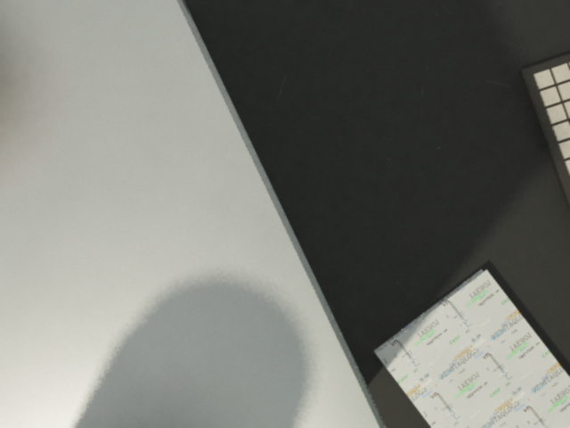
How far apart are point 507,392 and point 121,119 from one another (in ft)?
1.863

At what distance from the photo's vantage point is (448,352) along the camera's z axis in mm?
729

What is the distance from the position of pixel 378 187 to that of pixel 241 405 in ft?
1.669

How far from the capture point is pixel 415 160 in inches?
30.04

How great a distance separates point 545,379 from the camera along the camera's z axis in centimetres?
72.5

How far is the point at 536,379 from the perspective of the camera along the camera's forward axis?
2.379 ft

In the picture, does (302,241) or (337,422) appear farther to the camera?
(302,241)

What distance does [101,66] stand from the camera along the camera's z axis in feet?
0.938

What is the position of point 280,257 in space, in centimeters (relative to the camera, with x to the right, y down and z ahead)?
(-0.2, 1.7, 28.0)

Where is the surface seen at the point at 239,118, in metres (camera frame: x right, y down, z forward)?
(-0.048, -0.100, 0.756)

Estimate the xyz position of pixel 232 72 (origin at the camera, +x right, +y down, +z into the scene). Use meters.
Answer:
(-0.056, -0.151, 0.774)

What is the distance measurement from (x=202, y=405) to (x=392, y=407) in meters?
0.509

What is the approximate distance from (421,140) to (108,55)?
0.524 m

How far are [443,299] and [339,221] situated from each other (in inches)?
5.30

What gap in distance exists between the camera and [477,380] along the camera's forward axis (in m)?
0.727

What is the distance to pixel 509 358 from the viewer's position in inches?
28.62

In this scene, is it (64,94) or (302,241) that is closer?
(64,94)

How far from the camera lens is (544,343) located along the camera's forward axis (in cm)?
74.9

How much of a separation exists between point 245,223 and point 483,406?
0.528 meters

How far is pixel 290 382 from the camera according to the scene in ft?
0.909
